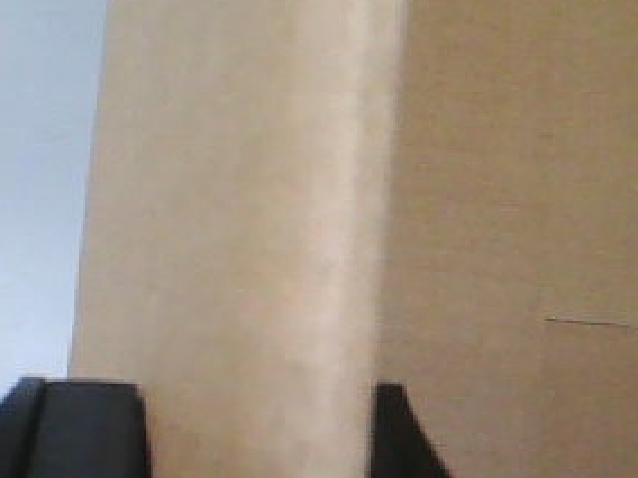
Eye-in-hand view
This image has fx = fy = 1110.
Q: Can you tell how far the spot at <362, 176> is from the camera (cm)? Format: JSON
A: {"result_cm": 8.1}
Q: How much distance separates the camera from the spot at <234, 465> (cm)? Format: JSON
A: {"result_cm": 8.7}
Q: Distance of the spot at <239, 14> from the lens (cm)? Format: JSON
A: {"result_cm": 10.3}
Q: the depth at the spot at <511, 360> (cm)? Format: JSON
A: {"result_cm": 34.1}
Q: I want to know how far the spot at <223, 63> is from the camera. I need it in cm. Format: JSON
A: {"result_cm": 10.7}
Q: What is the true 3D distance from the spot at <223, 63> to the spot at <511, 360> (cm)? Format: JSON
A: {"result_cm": 24.9}
